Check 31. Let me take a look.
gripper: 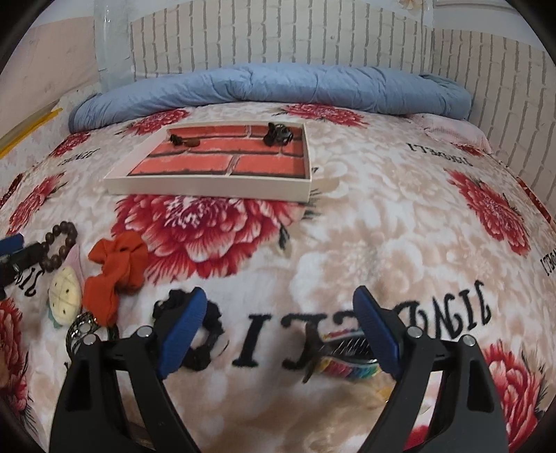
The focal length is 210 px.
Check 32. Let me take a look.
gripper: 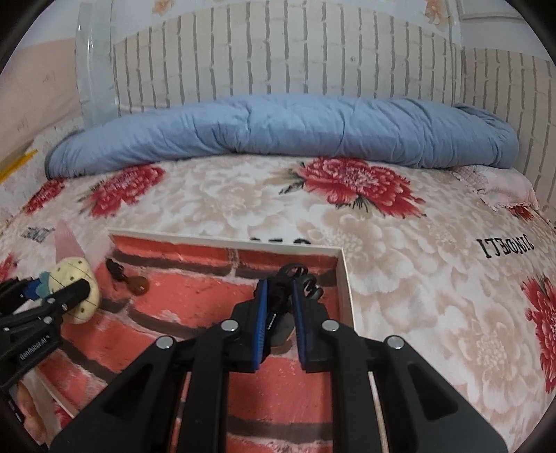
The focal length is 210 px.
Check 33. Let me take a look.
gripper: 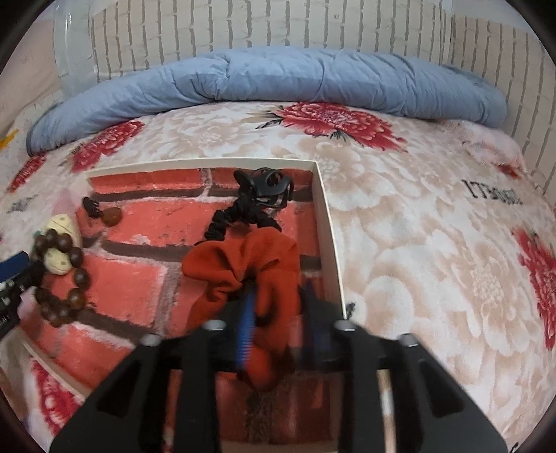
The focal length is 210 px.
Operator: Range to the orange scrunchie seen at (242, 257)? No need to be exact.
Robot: 5 in
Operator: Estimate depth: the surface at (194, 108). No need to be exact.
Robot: 18 in
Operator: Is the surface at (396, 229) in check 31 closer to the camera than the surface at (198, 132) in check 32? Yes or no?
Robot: Yes
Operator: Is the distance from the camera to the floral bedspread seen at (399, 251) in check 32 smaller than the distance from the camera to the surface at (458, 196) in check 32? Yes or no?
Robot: Yes
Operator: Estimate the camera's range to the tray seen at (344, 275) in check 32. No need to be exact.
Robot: 8 in
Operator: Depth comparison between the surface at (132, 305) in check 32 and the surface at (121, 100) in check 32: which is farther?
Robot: The surface at (121, 100) in check 32
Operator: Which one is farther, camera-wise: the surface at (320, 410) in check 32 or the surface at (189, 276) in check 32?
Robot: The surface at (189, 276) in check 32
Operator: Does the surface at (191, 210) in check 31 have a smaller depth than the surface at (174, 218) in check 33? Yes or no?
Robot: No
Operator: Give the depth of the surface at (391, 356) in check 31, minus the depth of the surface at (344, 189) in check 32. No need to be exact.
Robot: -13 in
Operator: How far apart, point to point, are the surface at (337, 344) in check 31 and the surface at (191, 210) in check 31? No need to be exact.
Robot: 9 in
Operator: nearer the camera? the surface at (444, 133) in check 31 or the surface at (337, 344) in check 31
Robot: The surface at (337, 344) in check 31
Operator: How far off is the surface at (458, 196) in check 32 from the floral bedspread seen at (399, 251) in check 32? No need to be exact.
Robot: 13 in
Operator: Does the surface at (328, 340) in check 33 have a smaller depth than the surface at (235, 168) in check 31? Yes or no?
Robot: Yes
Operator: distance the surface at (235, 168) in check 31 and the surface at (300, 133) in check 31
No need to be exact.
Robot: 7 in
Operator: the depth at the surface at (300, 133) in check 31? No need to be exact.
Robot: 17 in
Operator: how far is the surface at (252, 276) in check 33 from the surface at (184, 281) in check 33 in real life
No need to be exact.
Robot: 3 in
